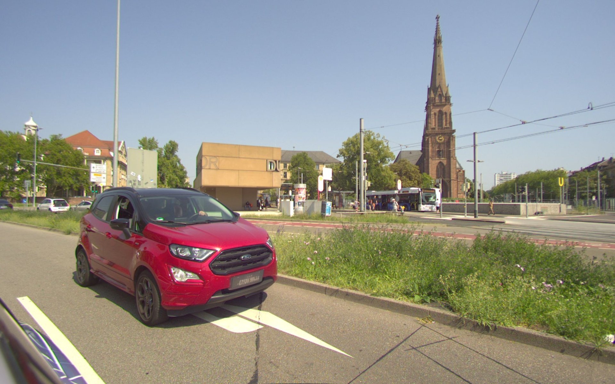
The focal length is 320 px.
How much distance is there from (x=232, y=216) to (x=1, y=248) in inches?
361

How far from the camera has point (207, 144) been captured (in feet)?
116

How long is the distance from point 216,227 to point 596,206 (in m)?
58.1

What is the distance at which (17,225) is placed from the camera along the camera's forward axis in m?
18.1

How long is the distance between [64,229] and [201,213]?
1115cm

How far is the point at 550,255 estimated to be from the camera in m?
5.49

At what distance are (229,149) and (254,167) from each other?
3.35m

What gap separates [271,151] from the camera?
38107 mm

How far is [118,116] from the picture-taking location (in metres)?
14.1

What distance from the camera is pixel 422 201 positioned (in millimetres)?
36999

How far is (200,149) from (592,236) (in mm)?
33581

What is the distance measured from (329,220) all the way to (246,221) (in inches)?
618

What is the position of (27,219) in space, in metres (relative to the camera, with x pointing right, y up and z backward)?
(-15.60, -1.56, -18.11)

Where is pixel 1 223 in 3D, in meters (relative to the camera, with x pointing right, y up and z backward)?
(-18.86, -2.01, -19.98)

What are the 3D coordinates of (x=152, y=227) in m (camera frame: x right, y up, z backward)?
(-1.80, -0.43, -3.82)

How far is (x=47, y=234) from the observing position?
44.7 ft

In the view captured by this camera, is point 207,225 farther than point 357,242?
No

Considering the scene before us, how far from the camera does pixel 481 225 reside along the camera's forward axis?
20.7m

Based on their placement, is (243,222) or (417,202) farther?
(417,202)

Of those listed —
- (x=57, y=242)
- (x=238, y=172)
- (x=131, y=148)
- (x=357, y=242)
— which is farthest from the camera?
(x=238, y=172)

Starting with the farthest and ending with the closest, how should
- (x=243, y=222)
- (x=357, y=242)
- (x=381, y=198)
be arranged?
(x=381, y=198)
(x=357, y=242)
(x=243, y=222)

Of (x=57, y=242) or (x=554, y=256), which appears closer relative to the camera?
(x=554, y=256)

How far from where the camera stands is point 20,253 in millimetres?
8826
